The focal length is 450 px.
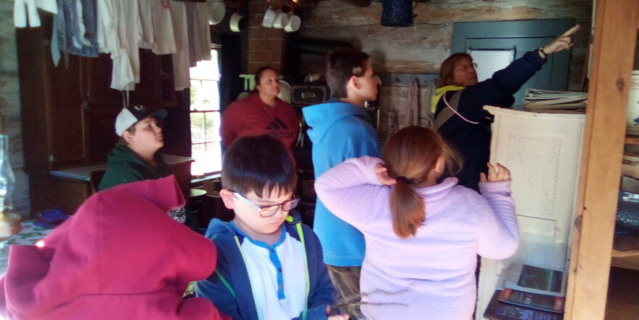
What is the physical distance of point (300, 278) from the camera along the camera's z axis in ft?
3.84

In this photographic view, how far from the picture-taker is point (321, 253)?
125cm

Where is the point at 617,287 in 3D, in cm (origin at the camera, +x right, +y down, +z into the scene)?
(114, 49, 174)

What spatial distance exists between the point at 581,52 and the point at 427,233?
9.80 ft

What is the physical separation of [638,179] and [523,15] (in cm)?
259

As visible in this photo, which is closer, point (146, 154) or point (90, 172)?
point (146, 154)

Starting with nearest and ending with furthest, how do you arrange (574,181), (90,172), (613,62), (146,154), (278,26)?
(613,62) < (574,181) < (146,154) < (90,172) < (278,26)

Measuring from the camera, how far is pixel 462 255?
4.39 feet

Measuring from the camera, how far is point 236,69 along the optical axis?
4926mm

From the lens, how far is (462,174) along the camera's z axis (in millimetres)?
2326

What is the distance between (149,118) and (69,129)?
117 cm

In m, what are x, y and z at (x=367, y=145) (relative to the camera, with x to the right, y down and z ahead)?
(0.19, -0.06, 1.77)

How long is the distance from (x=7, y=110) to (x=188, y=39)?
142cm

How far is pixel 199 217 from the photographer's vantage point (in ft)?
13.6

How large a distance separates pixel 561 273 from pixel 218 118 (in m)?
4.05

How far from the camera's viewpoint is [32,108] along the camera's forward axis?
3.05 meters

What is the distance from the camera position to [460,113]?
7.38 feet

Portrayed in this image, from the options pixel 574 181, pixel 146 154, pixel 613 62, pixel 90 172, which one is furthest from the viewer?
pixel 90 172

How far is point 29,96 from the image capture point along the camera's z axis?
9.99ft

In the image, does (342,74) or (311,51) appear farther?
(311,51)

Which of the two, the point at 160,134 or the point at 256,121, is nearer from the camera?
the point at 160,134

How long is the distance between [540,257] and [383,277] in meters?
0.76

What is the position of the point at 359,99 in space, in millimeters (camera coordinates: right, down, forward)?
(165, -253, 1896)
